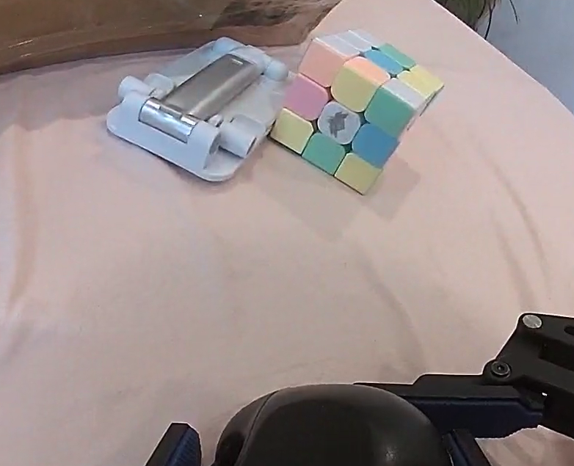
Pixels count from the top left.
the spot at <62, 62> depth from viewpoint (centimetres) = 19.4
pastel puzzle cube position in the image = <358, 109>
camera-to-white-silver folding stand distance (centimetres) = 18.1
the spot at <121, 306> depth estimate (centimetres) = 13.3
